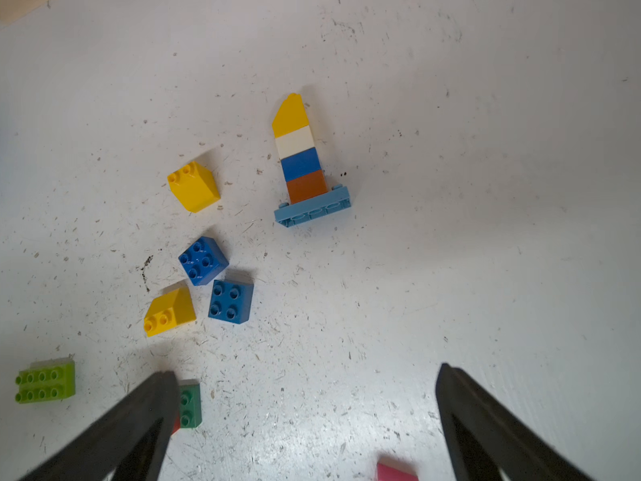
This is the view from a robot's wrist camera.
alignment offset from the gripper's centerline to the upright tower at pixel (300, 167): left 0.4 centimeters, up 3.3 centimeters
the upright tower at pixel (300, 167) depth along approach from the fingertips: 16.6 centimeters
